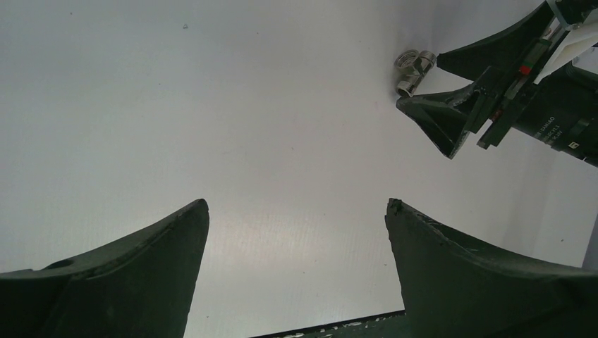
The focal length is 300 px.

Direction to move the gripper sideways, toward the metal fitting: right.
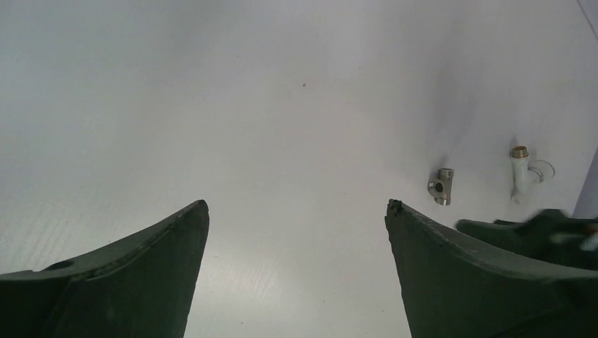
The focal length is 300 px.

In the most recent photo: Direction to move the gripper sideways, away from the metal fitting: left.
